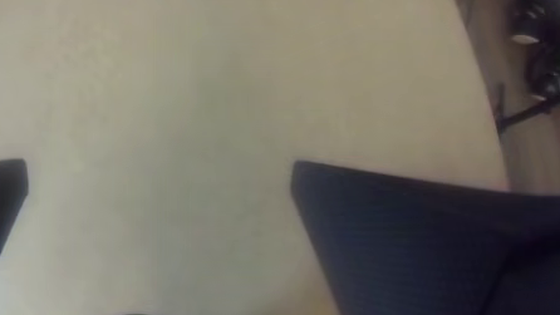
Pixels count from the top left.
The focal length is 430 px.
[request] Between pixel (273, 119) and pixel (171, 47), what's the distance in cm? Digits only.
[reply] 9.1
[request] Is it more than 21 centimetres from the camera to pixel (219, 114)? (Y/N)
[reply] Y
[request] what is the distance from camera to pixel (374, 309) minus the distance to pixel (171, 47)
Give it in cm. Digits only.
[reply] -21.5
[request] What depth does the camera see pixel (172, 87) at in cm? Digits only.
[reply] 29.7
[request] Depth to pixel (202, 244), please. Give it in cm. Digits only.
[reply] 28.7
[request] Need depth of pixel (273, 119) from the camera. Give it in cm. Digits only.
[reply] 30.6
